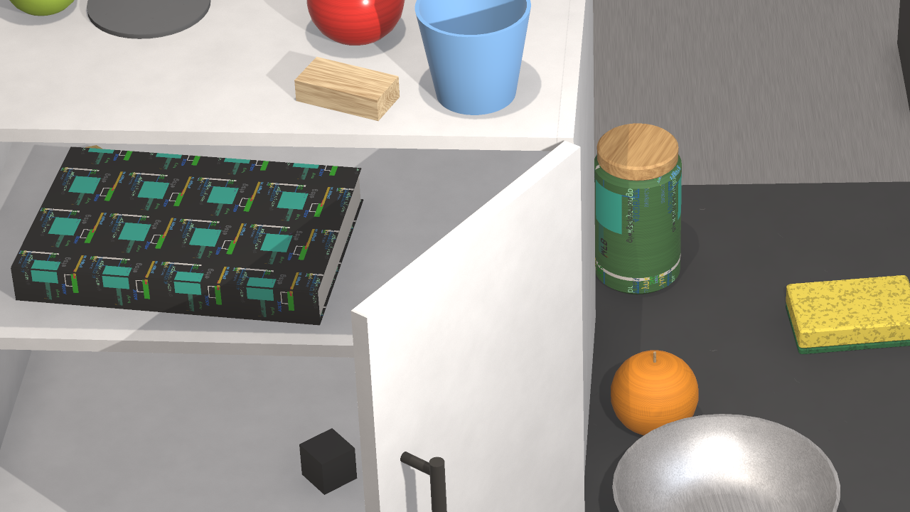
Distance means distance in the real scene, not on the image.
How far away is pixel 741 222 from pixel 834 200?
0.094 metres

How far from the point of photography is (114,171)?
2366 mm

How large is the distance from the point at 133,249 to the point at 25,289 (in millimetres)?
91

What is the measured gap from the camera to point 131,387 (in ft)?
8.212

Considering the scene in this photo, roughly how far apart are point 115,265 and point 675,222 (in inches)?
21.96

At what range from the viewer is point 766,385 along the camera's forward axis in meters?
2.493

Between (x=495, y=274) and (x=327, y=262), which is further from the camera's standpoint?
(x=327, y=262)

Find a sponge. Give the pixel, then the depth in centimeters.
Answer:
(849, 314), 252.6 centimeters

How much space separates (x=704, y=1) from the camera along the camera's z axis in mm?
4480

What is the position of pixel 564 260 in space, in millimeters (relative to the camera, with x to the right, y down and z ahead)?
(81, 3, 2122)

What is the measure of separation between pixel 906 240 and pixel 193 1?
29.93 inches

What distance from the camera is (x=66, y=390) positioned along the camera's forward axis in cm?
250.4

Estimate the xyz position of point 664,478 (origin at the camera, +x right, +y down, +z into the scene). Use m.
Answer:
(0.172, 0.183, 2.377)

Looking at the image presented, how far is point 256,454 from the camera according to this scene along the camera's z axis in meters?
2.426

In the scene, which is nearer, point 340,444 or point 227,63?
point 227,63

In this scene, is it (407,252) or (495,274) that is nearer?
(495,274)

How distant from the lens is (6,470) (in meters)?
2.421

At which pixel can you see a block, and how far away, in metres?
(328, 461), 2.365 metres

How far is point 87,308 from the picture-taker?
2.272 m
